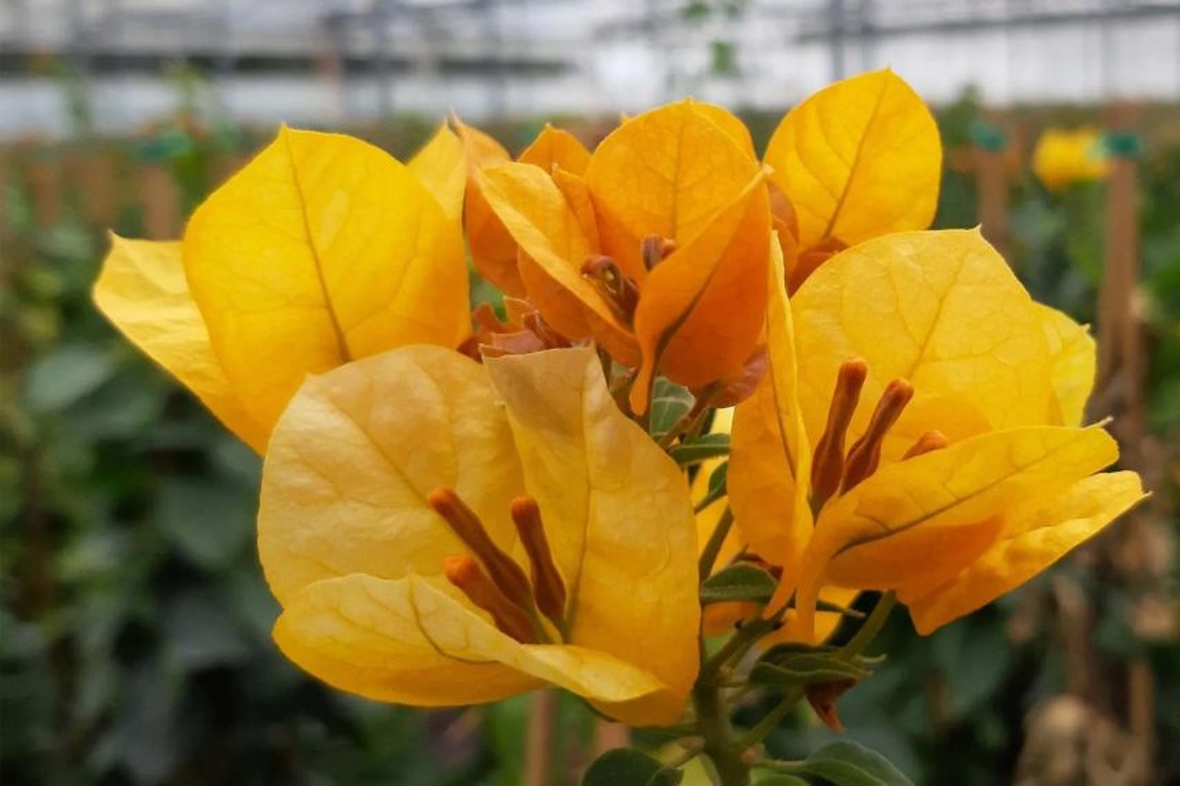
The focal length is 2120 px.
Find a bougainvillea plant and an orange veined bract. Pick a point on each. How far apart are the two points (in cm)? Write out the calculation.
Bougainvillea plant: at (625, 410), depth ≈ 22.3 cm
Orange veined bract: at (918, 433), depth ≈ 22.2 cm
Offset across the image ≈ 3.1 cm
Depth offset = 22.3 - 22.2 = 0.1 cm
Total distance = √(offset across the image² + depth offset²) = √(3.1² + 0.1²) = 3.1 cm
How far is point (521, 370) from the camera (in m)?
0.204
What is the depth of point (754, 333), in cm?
21.3
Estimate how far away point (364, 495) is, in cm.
21.1
